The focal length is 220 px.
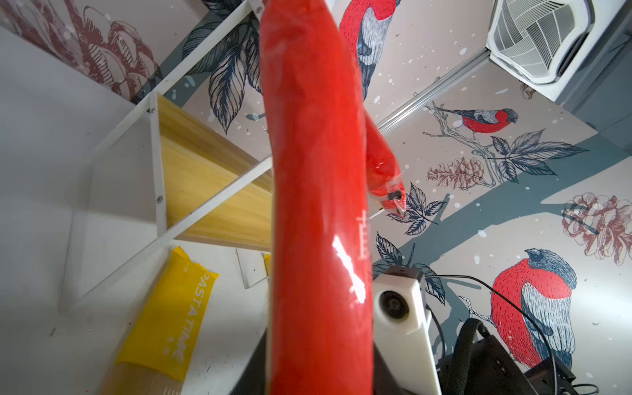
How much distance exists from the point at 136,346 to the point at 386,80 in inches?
34.28

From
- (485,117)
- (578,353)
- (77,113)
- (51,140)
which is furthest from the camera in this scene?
(485,117)

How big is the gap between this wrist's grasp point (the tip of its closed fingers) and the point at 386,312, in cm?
9.9

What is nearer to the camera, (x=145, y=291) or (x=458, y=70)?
(x=145, y=291)

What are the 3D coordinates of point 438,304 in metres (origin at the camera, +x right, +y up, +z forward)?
(0.385, -0.326, 0.691)

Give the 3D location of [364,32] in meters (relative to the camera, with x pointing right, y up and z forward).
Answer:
(0.140, 0.418, 0.621)

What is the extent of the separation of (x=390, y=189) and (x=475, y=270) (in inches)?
27.12

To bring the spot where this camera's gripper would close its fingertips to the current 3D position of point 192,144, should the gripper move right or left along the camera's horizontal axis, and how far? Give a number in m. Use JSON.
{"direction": "left", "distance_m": 0.166}

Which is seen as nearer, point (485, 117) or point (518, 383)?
point (518, 383)

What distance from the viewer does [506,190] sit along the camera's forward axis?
0.687 m

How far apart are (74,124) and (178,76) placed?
8.29 inches

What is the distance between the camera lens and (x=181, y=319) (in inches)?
12.13

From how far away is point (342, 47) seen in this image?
6.3 cm

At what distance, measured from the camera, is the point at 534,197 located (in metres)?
0.651

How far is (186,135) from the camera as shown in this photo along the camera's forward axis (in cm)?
30.1

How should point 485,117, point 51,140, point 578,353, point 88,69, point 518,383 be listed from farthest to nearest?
point 485,117
point 578,353
point 88,69
point 51,140
point 518,383

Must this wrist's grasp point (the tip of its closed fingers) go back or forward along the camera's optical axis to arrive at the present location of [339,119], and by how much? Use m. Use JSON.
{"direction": "back", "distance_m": 0.036}

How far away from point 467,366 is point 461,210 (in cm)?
63.5

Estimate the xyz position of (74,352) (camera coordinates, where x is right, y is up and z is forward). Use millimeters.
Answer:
(-246, -154, 228)

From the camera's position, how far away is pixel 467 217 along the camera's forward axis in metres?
0.714

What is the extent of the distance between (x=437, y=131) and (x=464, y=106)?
0.408 ft

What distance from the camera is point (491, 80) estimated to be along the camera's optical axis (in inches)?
31.51

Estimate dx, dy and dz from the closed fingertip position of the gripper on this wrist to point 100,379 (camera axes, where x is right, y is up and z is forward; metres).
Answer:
(-0.225, -0.133, 0.140)

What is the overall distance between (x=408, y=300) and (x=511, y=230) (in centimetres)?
71.5

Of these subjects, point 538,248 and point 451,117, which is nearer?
point 538,248

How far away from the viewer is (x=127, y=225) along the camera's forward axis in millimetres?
337

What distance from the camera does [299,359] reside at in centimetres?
5.0
